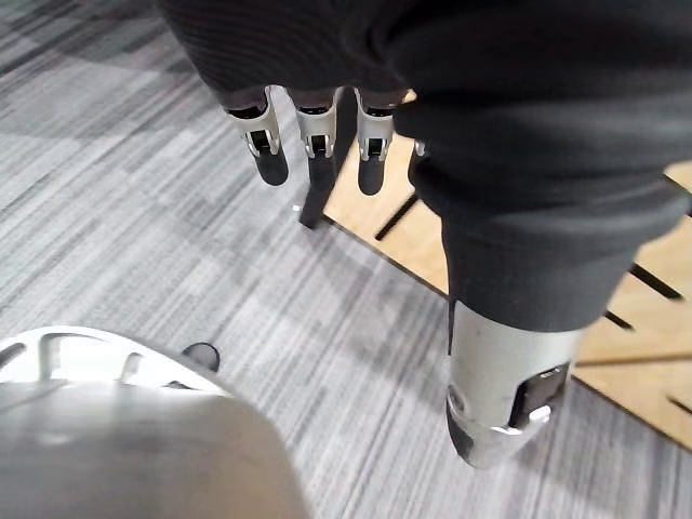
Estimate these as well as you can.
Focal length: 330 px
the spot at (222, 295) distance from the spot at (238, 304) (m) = 0.03
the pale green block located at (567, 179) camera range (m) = No pale green block visible
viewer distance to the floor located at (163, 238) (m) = 0.60
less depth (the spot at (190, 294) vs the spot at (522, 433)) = spot at (522, 433)
